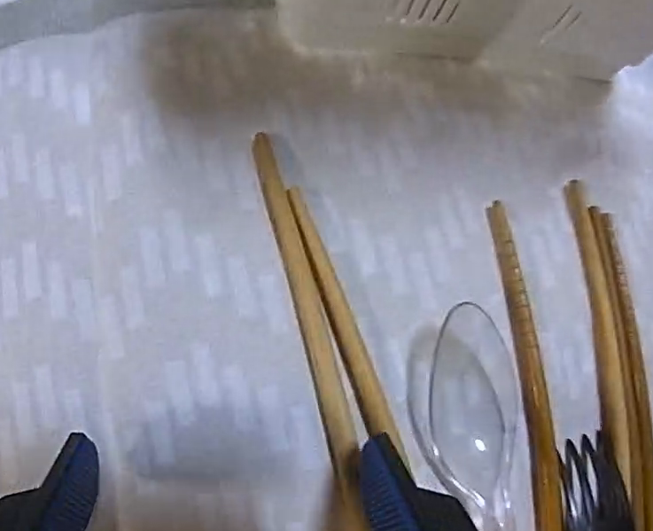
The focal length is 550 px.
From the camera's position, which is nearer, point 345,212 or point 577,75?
point 345,212

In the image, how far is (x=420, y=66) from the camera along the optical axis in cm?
16.7

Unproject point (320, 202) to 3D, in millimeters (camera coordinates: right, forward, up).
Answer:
(-1, 148, 17)

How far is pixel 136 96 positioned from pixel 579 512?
0.589ft

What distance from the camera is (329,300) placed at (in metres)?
0.14

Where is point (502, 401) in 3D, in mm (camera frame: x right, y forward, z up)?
(51, 145, -37)

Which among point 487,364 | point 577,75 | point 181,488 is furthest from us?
point 577,75

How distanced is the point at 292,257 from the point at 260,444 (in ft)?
0.16

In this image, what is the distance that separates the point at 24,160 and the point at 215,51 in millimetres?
65

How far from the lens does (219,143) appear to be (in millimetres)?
147

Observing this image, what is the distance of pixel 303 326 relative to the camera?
0.14 m

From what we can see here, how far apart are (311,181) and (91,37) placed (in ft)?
0.27

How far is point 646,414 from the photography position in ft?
0.50

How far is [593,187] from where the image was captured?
0.17 m

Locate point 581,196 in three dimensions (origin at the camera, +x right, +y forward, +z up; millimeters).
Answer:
(86, 168, 24)

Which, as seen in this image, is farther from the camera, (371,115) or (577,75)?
(577,75)

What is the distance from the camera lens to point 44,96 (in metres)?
0.14

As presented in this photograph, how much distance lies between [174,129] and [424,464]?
0.374 ft

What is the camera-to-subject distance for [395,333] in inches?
5.65

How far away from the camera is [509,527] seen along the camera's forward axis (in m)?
0.14

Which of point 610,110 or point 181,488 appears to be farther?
point 610,110

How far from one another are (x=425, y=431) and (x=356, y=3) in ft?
0.38

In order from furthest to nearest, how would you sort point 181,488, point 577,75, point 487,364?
1. point 577,75
2. point 487,364
3. point 181,488
